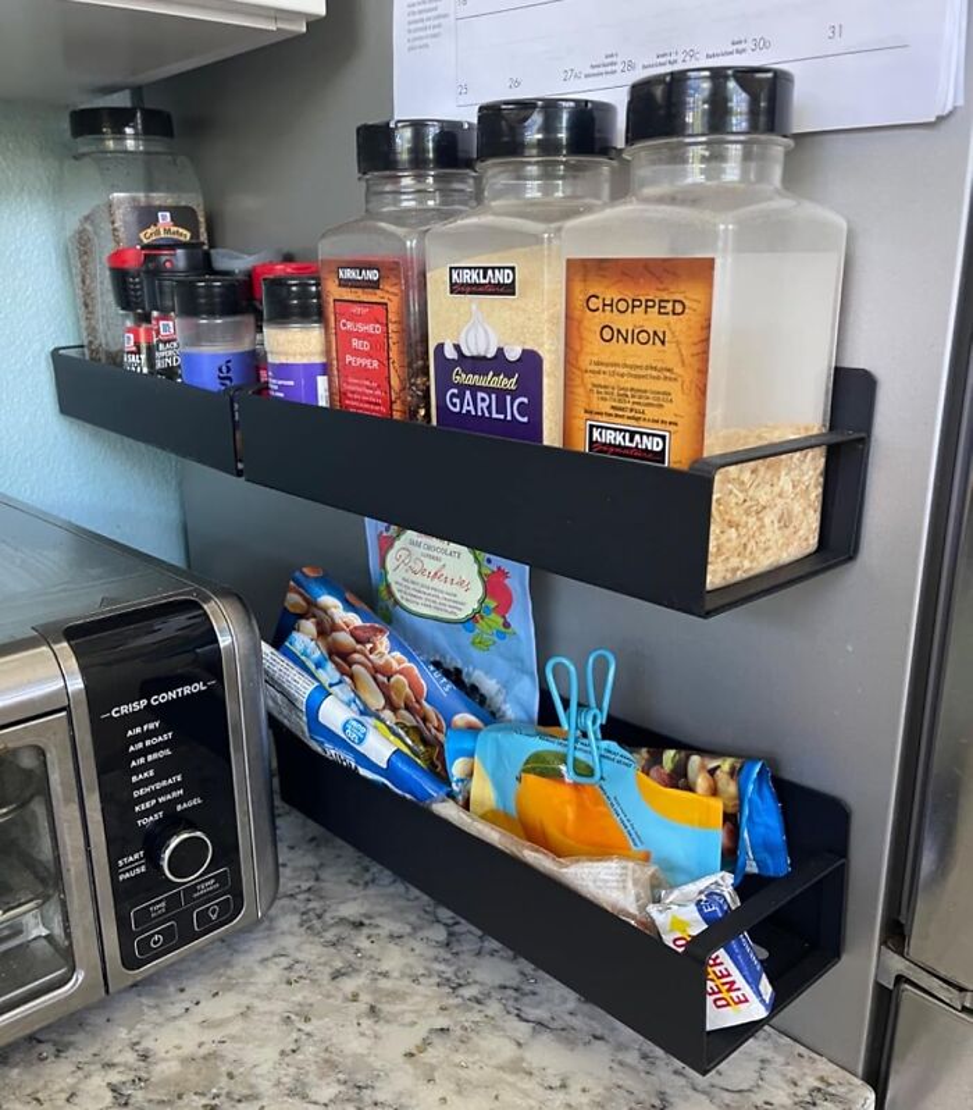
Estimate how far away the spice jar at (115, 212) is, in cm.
96.5
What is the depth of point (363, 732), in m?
0.782
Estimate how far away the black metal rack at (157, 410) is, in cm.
87.4
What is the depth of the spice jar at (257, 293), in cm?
79.0
